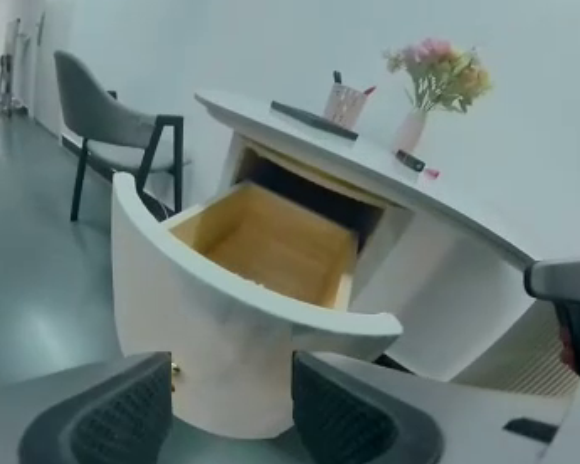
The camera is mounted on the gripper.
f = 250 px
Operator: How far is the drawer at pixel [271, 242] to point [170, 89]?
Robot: About 1052 millimeters
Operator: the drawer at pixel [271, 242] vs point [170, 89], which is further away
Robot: Point [170, 89]
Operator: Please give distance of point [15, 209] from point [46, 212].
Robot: About 198 millimeters
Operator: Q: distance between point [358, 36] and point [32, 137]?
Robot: About 2839 millimeters
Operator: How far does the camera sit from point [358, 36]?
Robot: About 714 millimeters
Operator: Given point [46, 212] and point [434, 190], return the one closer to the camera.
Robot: Point [434, 190]
